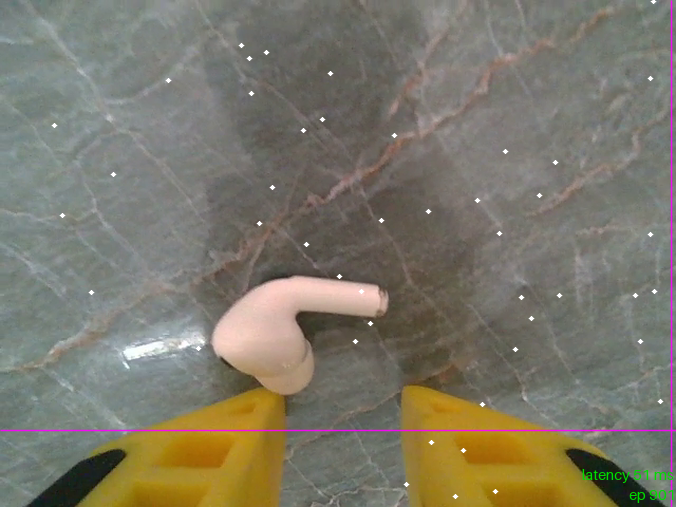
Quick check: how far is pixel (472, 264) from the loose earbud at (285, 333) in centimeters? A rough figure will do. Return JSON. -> {"result_cm": 4}
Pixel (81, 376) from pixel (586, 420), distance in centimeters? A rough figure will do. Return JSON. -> {"result_cm": 12}
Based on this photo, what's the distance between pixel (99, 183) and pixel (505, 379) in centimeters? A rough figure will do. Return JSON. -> {"result_cm": 9}
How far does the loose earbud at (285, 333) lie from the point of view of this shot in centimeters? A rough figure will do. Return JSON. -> {"result_cm": 8}
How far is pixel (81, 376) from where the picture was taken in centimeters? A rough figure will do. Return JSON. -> {"result_cm": 9}
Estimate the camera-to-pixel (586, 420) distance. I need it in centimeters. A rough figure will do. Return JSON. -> {"result_cm": 10}
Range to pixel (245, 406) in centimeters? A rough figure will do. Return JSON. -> {"result_cm": 8}
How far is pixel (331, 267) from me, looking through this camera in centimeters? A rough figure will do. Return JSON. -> {"result_cm": 8}
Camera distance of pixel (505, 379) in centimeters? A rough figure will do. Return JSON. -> {"result_cm": 9}
